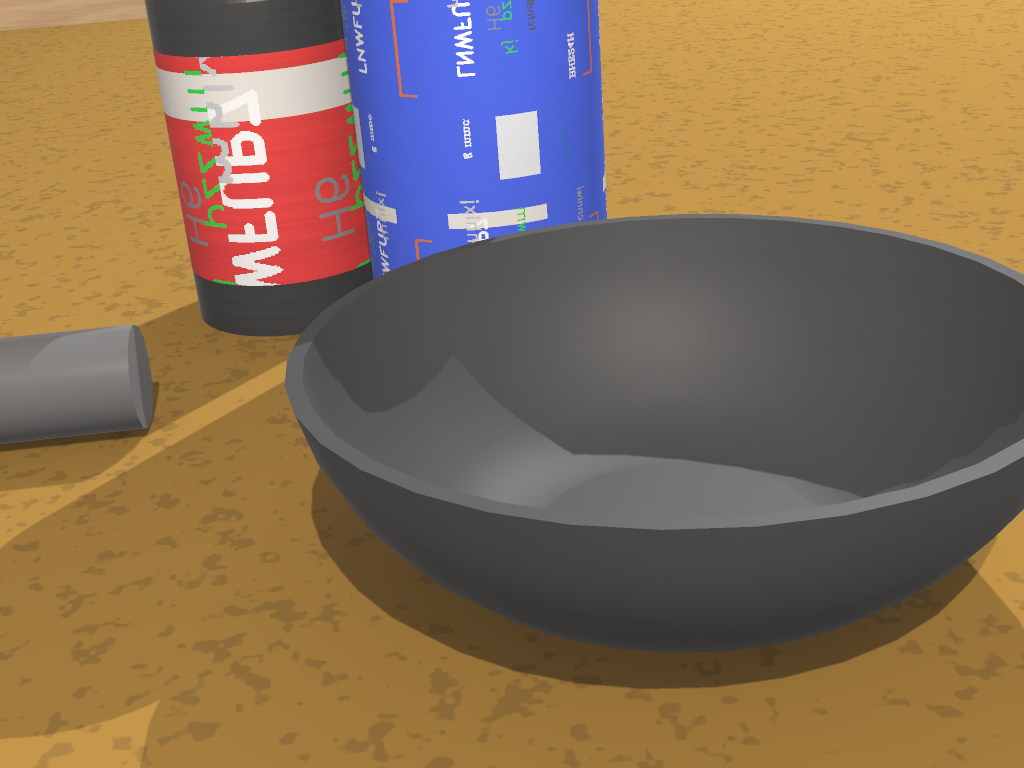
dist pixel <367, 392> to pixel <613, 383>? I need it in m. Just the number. 0.060
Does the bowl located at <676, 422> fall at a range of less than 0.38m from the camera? yes
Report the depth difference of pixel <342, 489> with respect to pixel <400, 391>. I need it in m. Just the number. -0.059
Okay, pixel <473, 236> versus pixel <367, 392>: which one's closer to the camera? pixel <367, 392>
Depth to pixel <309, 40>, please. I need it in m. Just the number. 0.335
